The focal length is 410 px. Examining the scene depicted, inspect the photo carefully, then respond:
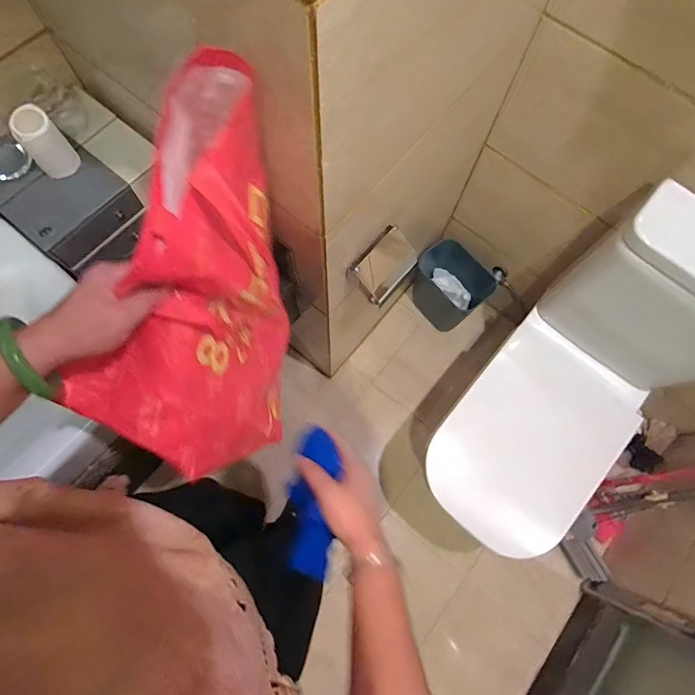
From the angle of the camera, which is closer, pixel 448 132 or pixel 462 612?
pixel 448 132

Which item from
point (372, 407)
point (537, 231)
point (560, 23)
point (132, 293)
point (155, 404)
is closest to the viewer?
point (132, 293)

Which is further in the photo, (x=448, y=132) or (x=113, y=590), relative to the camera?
(x=448, y=132)

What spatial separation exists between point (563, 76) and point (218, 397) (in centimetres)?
85.6

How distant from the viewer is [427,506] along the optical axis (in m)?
1.24

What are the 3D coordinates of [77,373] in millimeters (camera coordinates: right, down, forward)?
(-272, 26, 414)

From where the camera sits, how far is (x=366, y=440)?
140.3cm

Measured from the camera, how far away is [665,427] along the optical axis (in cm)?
126.5

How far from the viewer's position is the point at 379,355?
1491 mm

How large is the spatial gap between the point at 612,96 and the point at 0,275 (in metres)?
1.11

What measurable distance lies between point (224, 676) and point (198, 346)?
0.961 feet

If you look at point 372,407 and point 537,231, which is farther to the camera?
point 372,407

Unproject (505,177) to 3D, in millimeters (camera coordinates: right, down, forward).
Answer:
(406, -439, 1057)

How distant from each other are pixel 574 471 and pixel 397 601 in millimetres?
695

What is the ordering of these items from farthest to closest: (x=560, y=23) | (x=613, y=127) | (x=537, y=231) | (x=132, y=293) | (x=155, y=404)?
(x=537, y=231) > (x=613, y=127) > (x=560, y=23) > (x=155, y=404) > (x=132, y=293)

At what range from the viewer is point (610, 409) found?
91.8cm

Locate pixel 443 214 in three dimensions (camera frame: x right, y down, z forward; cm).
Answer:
(27.6, -38.4, 118.1)

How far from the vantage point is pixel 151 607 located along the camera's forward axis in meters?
0.21

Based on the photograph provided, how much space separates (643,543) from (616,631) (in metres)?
0.23

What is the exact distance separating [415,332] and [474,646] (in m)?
0.95

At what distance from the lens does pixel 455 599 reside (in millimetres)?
1178

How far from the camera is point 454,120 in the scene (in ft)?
2.31

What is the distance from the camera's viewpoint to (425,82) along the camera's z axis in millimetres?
510
